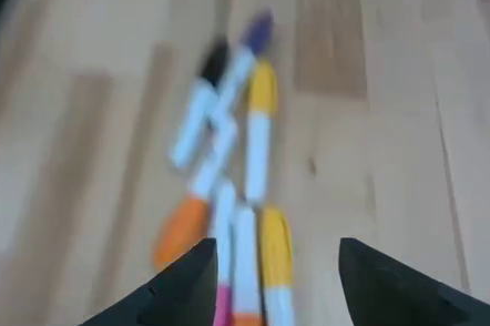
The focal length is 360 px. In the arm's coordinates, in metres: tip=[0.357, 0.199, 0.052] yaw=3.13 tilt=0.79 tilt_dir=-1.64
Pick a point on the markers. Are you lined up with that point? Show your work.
Markers: at (244, 253)
Where the gripper would land if lowered vertically: (260, 282)
Gap right in the image ~ -0.007 m
Gap up in the image ~ 0.013 m
Image right, in the arm's axes = (cos(yaw), sin(yaw)) = (cos(3.13), sin(3.13)) = (-1.000, 0.012)
Image up, in the arm's axes = (-sin(yaw), cos(yaw)) = (-0.012, -1.000)
Move = gap right * image right + gap up * image up = -0.007 * (-1.000, 0.012) + 0.013 * (-0.012, -1.000) = (0.007, -0.013) m
New position = tip + move = (0.357, 0.199) + (0.007, -0.013) = (0.364, 0.186) m
Distance to move = sqrt(0.007**2 + (-0.013)**2) = 0.015 m
Lined up (within 0.02 m)? 0.015 < 0.02, so yes
